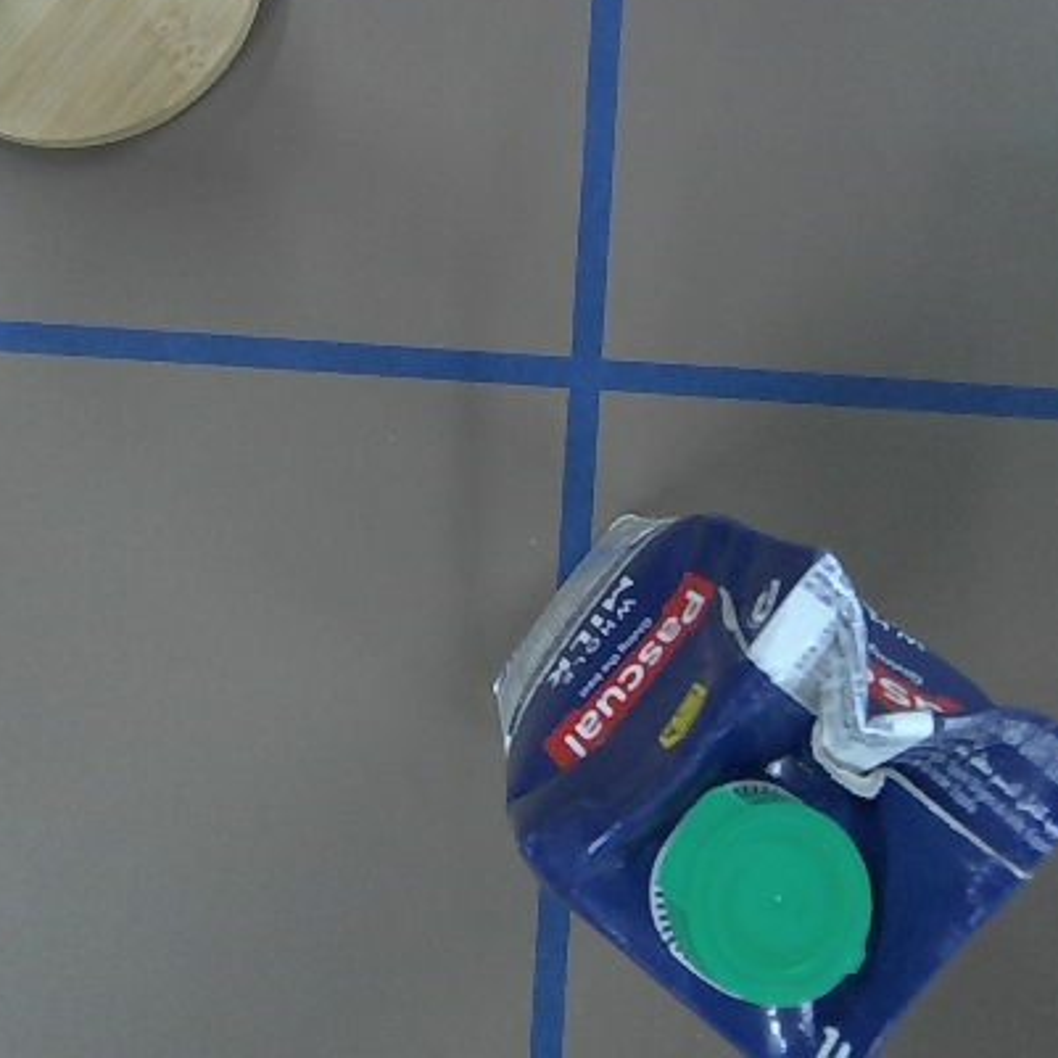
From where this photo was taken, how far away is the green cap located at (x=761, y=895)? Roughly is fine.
0.18 meters
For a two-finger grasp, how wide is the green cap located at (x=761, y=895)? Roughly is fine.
0.03 meters
